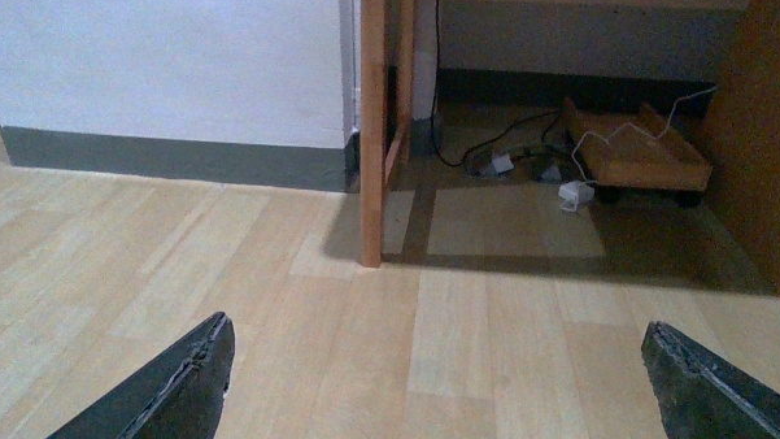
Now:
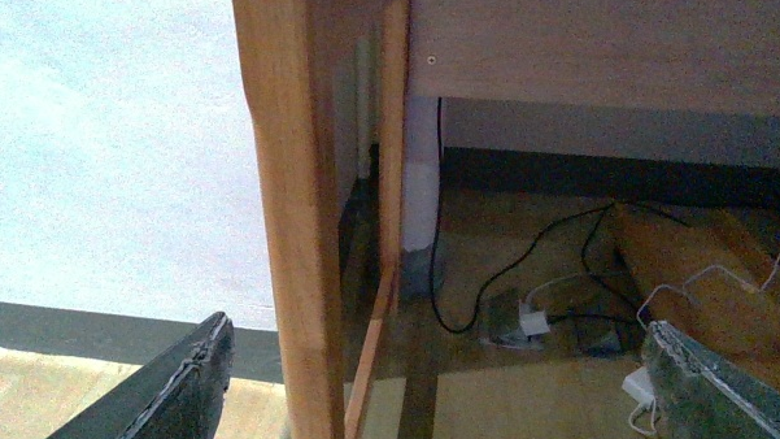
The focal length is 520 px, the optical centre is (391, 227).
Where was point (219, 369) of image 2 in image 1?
on the gripper
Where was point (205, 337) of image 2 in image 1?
on the gripper
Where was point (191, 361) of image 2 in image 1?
on the gripper
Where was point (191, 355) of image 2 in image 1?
on the gripper
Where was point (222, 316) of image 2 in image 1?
on the gripper
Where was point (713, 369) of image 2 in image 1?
on the gripper
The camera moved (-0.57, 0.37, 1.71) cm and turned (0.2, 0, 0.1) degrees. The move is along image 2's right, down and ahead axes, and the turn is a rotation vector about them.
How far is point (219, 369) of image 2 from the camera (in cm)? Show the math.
In image 1: it moves with the camera, so can't triangulate
Estimated depth ≈ 9.6 cm
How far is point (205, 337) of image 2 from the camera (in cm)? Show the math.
In image 1: it moves with the camera, so can't triangulate
Estimated depth ≈ 9.1 cm
